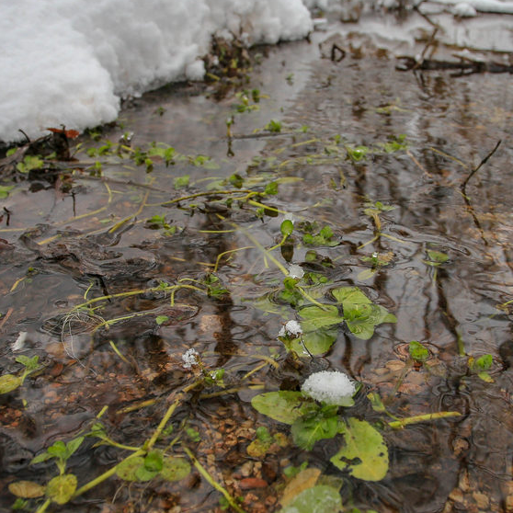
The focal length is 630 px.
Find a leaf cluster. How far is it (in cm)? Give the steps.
Location: (328, 426)
Endpoints: (260, 393), (388, 465)
Apparent size = sqrt((388 - 260)**2 + (465 - 393)**2) = 147 px
Real size ~ 8.2 cm
Depth = focal length * real size / apparent size = 630 * 8.2 / 147 = 35.1 cm
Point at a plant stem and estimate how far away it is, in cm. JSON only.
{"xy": [221, 488], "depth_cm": 32.8}
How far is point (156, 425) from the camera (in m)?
0.36
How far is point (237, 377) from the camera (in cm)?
39.4
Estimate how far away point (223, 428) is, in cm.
36.1
